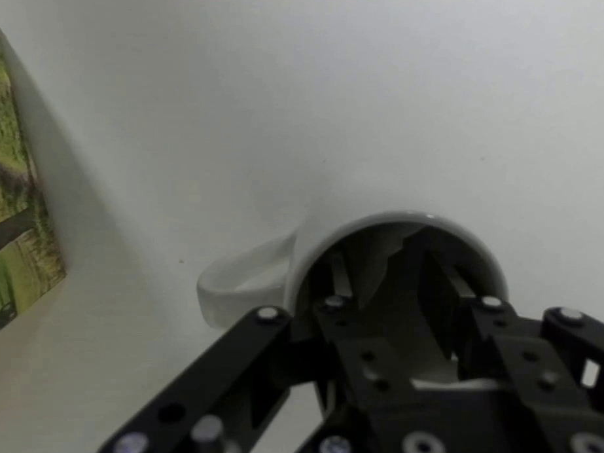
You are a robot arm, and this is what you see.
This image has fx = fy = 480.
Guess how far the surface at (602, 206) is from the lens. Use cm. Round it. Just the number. 24
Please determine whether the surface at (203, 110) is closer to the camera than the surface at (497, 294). no
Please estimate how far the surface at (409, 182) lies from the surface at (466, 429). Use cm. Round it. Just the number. 17
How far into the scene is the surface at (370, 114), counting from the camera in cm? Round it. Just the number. 23
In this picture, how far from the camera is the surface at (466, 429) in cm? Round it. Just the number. 9
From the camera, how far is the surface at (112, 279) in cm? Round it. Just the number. 26
